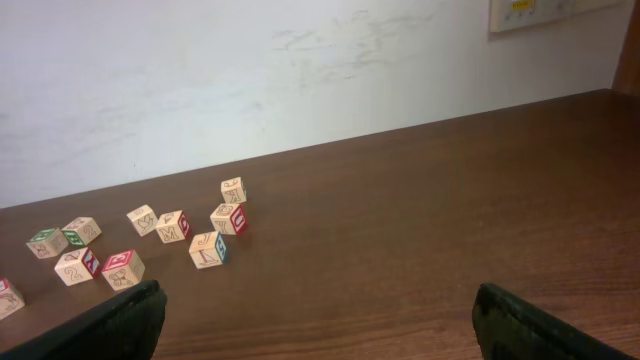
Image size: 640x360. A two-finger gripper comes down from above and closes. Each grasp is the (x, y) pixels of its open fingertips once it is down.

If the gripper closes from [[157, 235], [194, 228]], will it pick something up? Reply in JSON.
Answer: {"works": true}

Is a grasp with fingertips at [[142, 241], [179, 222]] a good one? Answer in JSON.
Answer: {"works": false, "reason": "slips"}

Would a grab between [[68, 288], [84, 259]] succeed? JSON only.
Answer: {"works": true}

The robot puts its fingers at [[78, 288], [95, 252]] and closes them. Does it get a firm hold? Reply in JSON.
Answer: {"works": true}

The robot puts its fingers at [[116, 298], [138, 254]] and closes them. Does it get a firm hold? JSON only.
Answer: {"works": true}

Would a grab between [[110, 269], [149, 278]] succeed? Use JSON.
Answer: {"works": true}

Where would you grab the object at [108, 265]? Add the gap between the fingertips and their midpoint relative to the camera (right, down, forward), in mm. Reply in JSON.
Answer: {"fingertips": [[114, 291], [144, 259]], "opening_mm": 50, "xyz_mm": [-221, 113, 381]}

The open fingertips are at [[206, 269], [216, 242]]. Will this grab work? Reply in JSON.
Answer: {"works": true}

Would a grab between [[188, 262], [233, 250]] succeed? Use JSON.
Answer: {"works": true}

